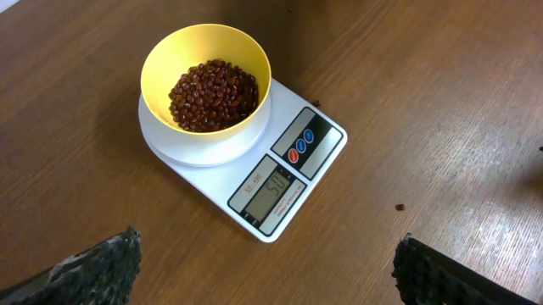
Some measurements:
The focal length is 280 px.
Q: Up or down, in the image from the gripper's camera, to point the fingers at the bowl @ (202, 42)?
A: Up.
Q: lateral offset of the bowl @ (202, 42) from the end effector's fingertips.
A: Left by 7.2 cm.
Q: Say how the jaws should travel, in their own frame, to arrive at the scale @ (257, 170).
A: Left by 1.5 cm, down by 7.2 cm, forward by 18.2 cm.
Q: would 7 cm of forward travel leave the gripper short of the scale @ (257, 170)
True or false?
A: True.
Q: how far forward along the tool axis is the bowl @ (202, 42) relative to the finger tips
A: 23.8 cm.
